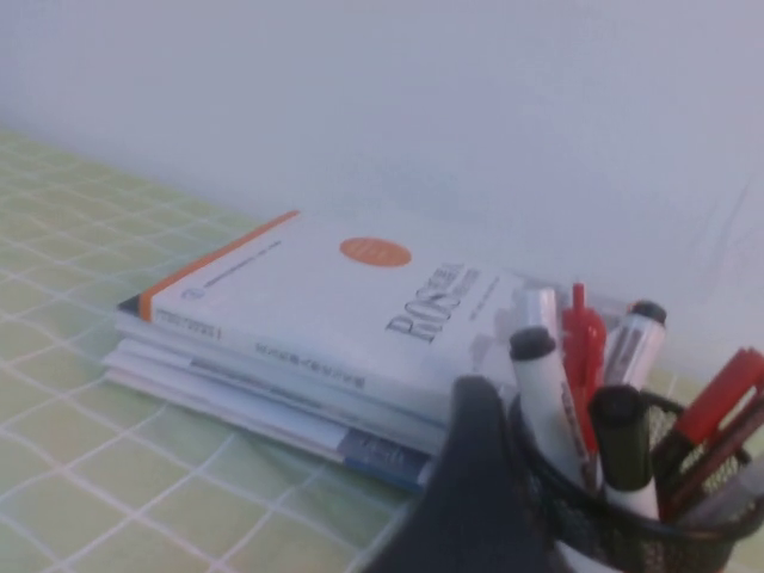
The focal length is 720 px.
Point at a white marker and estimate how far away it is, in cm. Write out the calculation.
Pixel: (537, 363)
Edge pixels: (530, 327), (559, 471)
Size in pixels = sqrt((559 - 530)**2 + (471 - 327)**2) = 147 px
Real size ~ 4.9 cm
Distance from the camera = focal length * real size / size in pixels = 720 * 4.9 / 147 = 24.0 cm
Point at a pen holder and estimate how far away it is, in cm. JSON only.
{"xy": [627, 542], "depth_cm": 22.9}
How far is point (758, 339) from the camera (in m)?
0.52
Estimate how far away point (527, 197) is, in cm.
55.4
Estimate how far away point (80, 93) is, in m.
0.73
